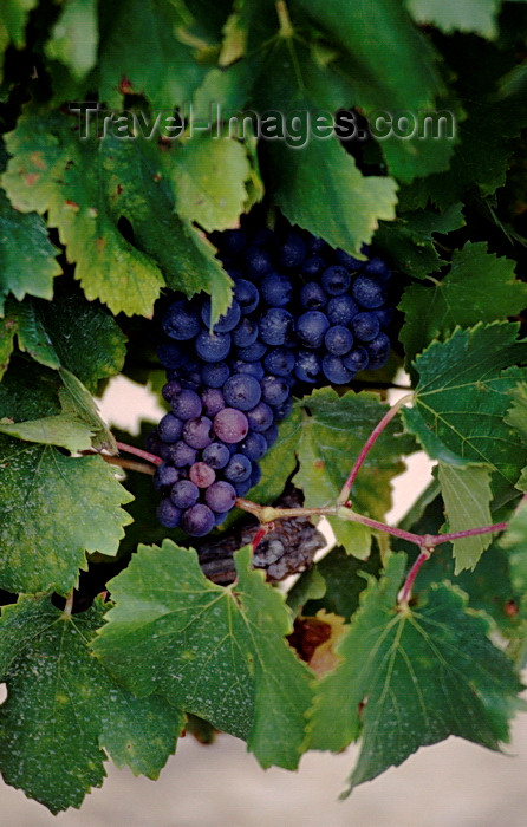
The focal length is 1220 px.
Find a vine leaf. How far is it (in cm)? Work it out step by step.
Location: (208, 649)
Edges: (121, 573), (303, 729)
Size in pixels = sqrt((303 - 121)^2 + (729 - 573)^2) = 240 px
True size: about 9.7 cm
Distance = focal length * true size / size in pixels = 1220 * 9.7 / 240 = 49.3 cm
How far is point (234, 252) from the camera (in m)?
0.506
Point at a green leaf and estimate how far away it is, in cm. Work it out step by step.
Location: (412, 678)
Edges: (311, 733), (488, 640)
Size in pixels = sqrt((488 - 311)^2 + (733 - 640)^2) = 200 px
True size: about 7.8 cm
Distance = focal length * true size / size in pixels = 1220 * 7.8 / 200 = 47.6 cm
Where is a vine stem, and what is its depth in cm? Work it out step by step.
Location: (370, 445)
Edges: (337, 503), (405, 394)
Size in pixels = sqrt((405 - 337)^2 + (503 - 394)^2) = 128 px
True size: about 5.5 cm
Distance = focal length * true size / size in pixels = 1220 * 5.5 / 128 = 52.4 cm
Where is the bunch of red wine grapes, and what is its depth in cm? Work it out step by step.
Location: (257, 362)
Edges: (157, 515), (334, 251)
Size in pixels = sqrt((334 - 157)^2 + (515 - 251)^2) = 318 px
True size: about 13.5 cm
Distance = focal length * true size / size in pixels = 1220 * 13.5 / 318 = 51.8 cm
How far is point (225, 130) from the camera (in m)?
0.447
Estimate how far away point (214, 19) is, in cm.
44.0
